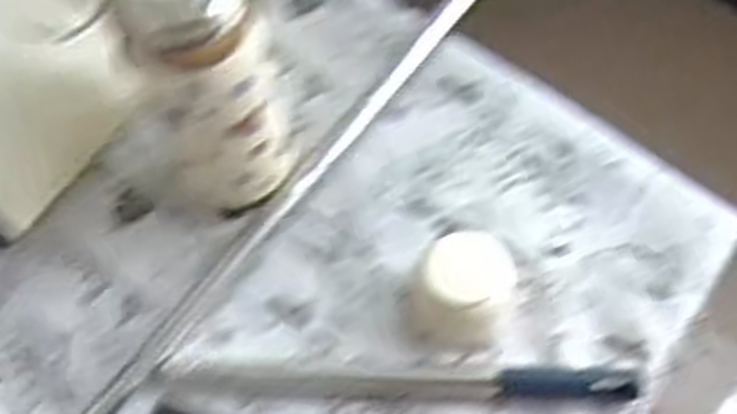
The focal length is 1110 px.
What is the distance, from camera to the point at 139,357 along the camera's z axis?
73.3 centimetres

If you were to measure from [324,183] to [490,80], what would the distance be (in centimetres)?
13.8

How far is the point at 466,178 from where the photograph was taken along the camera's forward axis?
2.497ft

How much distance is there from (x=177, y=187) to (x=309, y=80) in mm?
119

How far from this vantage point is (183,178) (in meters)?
0.759

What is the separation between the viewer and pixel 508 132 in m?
0.774

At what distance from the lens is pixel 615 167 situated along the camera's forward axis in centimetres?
74.8

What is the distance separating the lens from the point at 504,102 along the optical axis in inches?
30.71

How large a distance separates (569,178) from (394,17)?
180mm

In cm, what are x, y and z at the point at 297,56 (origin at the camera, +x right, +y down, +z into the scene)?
(-4.9, -10.5, 80.6)

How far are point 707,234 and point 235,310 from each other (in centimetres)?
31.5

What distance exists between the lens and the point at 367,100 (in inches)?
30.94

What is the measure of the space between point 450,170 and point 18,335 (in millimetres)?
303

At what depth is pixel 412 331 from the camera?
0.718 m

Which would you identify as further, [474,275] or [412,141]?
[412,141]

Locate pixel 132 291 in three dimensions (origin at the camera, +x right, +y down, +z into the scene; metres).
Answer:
(-0.154, 0.057, 0.748)

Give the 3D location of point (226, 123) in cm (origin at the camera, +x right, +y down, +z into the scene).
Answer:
(-8.1, -4.7, 66.4)

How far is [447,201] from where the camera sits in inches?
29.75

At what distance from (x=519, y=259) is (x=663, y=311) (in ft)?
0.334
